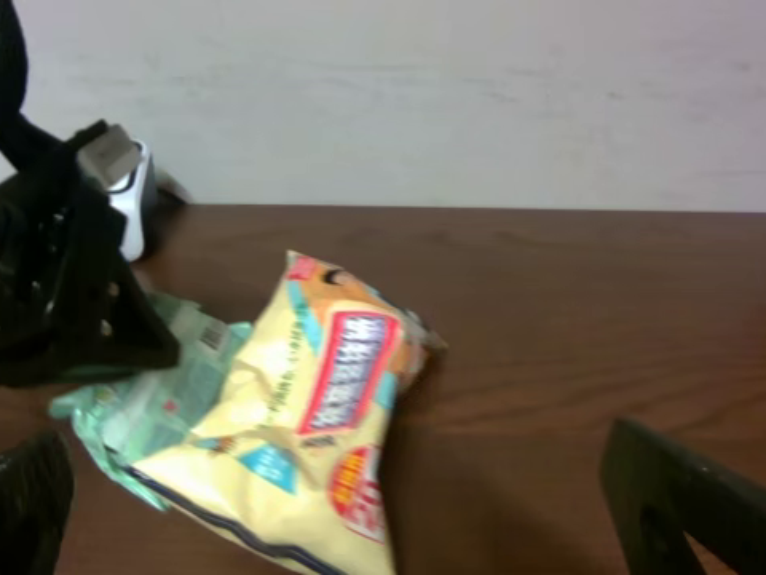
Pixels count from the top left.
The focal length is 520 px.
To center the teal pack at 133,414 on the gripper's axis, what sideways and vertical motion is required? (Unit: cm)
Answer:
Go 10.1 centimeters to the left and 9.9 centimeters down.
